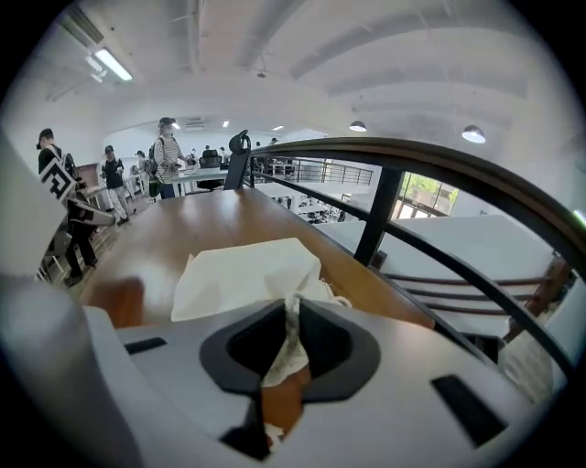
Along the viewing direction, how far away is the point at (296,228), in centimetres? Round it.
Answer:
About 40 centimetres
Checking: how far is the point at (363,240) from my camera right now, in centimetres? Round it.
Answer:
About 41 centimetres
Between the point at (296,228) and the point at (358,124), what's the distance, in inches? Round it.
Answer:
About 172 inches
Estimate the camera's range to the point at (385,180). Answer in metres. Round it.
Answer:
About 0.32 metres
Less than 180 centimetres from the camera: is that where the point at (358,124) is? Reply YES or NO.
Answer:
NO
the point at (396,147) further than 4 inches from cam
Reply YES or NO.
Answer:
YES
